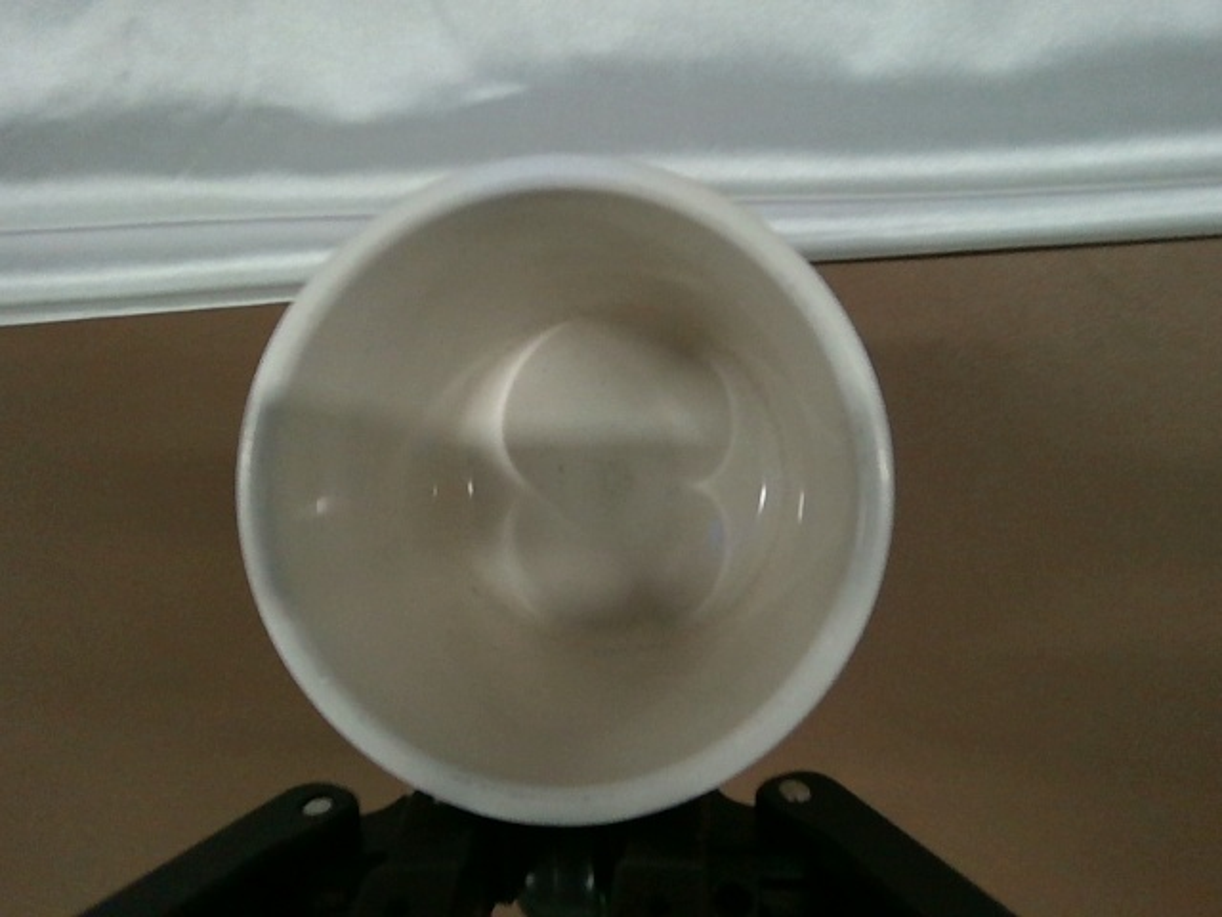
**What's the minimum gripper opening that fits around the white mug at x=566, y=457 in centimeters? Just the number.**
8.9

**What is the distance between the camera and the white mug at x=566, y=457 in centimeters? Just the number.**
17.7

